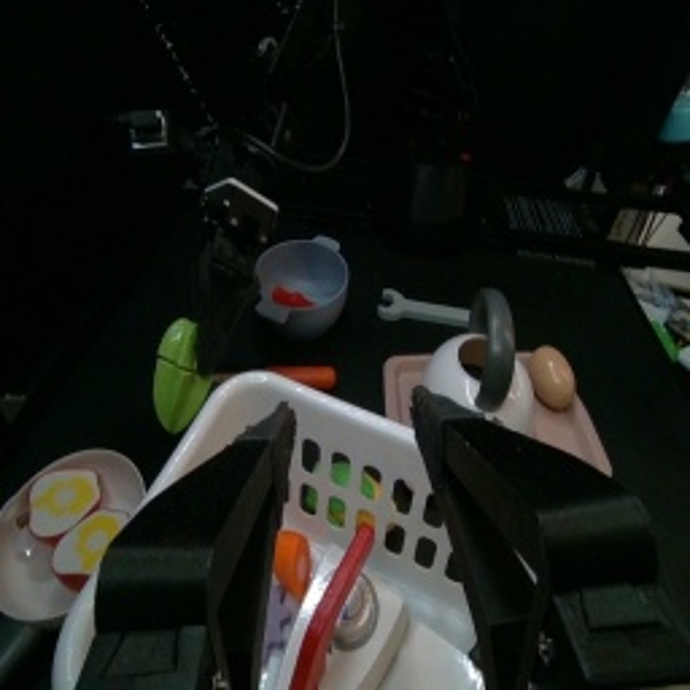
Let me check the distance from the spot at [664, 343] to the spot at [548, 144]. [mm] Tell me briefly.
Somewhere around 326 millimeters.

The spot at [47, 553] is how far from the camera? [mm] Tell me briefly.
314 millimeters or so.

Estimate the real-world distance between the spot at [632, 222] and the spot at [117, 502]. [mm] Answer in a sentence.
My estimate is 784 millimeters.

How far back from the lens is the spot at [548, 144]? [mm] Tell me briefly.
Maybe 712 millimeters.

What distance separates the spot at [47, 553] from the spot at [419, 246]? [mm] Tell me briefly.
About 498 millimeters, straight-line.

